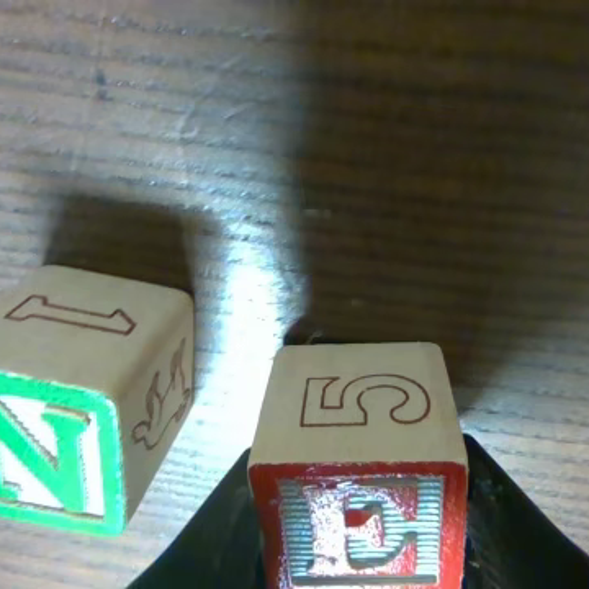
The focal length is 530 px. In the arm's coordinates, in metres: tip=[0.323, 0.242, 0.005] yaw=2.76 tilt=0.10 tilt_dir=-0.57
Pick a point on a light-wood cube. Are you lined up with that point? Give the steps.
Light-wood cube: at (51, 385)
Going straight down, the gripper lands at: (345, 486)
Gap right in the image ≈ -0.038 m
Gap up in the image ≈ 0.030 m
Image right, in the arm's axes = (cos(yaw), sin(yaw)) = (cos(2.76), sin(2.76)) = (-0.928, 0.372)
Image up, in the arm's axes = (-sin(yaw), cos(yaw)) = (-0.372, -0.928)
Move = gap right × image right + gap up × image up = -0.038 × (-0.928, 0.372) + 0.030 × (-0.372, -0.928) = (0.024, -0.042) m
Goal = tip + move = (0.323, 0.242) + (0.024, -0.042) = (0.347, 0.200) m
Distance to move = √(0.024² + (-0.042)²) = 0.048 m
Lined up (within 0.02 m)? 0.048 ≥ 0.02, so no
